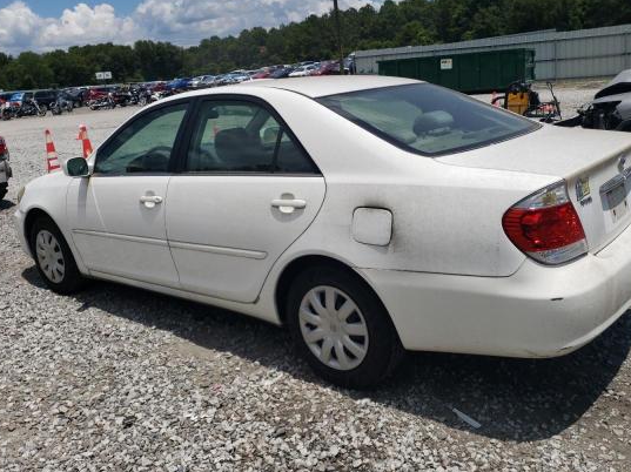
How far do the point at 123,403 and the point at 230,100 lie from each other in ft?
6.16

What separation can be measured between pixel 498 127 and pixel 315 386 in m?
1.81

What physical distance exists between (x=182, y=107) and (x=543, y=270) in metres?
2.56

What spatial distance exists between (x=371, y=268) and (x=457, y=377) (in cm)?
93

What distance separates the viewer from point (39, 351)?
172 inches

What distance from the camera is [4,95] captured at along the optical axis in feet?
173

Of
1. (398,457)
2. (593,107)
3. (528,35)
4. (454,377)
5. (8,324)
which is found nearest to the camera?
(398,457)

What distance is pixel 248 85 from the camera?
159 inches

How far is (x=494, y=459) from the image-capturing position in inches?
111

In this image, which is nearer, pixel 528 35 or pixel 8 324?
pixel 8 324

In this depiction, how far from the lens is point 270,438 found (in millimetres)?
3113

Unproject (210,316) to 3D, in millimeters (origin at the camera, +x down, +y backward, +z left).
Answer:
(589, -4681, 765)

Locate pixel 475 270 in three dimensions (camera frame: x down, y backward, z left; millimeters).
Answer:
(151, -2776, -697)

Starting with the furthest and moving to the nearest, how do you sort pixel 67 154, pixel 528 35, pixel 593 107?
pixel 528 35 > pixel 67 154 > pixel 593 107

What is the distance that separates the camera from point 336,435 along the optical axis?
3.08 m

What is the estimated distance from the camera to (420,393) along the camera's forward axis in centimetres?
338

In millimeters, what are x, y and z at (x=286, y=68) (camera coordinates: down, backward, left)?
(-18074, -68837, 3168)

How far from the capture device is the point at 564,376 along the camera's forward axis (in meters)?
3.41

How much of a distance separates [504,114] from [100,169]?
287 cm

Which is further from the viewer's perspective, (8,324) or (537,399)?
(8,324)

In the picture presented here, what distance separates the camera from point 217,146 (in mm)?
3900

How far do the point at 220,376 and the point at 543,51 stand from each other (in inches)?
1196

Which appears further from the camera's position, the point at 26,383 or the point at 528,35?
the point at 528,35
